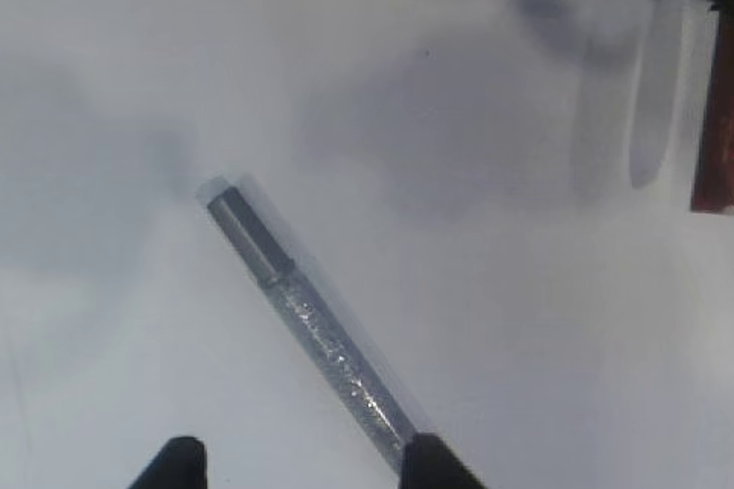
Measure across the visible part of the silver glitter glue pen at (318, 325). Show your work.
Real span ≈ 1.5 cm
Edges: (297, 341), (333, 315)
Span in the image = sqrt((333 - 297)^2 + (341 - 315)^2) = 44 px
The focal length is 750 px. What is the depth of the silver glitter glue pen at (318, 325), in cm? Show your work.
Depth = focal length * real span / span in the image = 750 * 1.5 / 44 = 25.6 cm
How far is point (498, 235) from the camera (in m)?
0.259
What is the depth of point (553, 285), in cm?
26.5
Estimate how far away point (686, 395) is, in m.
0.280
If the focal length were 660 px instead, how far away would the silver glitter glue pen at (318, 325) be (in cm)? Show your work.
Depth = focal length * real span / span in the image = 660 * 1.5 / 44 = 22.5 cm
